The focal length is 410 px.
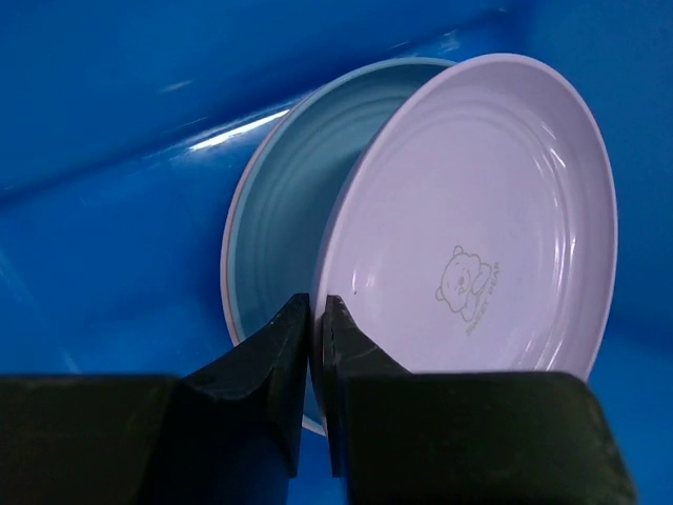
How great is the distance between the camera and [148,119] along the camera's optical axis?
0.19m

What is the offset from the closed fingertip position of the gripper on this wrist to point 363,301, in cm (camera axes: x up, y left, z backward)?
(-0.1, -1.5, -1.1)

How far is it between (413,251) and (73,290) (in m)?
0.17

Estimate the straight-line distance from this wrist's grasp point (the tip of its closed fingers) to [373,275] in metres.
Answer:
0.03

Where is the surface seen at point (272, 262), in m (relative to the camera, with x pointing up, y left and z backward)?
(-0.002, 0.030, -0.188)

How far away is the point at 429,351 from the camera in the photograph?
0.622ft

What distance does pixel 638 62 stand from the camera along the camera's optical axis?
224mm

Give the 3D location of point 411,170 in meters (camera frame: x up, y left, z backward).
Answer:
(0.034, -0.028, -0.159)

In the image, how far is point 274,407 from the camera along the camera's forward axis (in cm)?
7.5

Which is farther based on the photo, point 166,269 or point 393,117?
point 166,269

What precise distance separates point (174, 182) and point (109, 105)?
0.05 meters

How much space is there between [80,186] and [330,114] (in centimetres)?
12.6

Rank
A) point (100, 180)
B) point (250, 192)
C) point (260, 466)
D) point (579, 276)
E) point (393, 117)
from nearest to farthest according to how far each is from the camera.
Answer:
1. point (260, 466)
2. point (393, 117)
3. point (250, 192)
4. point (100, 180)
5. point (579, 276)

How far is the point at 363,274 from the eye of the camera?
158 millimetres

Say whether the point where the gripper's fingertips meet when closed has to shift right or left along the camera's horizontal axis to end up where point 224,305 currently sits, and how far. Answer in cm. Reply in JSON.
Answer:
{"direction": "left", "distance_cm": 4.5}

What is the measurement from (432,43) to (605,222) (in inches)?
5.60

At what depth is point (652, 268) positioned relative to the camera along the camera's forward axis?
26.6 cm

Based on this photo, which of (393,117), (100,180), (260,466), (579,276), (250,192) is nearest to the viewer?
(260,466)

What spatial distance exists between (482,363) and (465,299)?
0.134 feet

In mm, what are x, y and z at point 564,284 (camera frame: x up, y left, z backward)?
(-15, -127, -230)

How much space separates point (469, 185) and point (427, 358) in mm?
80

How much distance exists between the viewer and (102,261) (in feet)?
0.67

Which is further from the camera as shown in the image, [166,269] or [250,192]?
[166,269]

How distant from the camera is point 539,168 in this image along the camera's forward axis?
0.20 metres

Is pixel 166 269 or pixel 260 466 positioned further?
pixel 166 269

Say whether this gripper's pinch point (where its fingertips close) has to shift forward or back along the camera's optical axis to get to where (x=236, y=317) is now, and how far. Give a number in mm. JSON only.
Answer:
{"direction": "forward", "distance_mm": 33}

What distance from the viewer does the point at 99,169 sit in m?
0.20
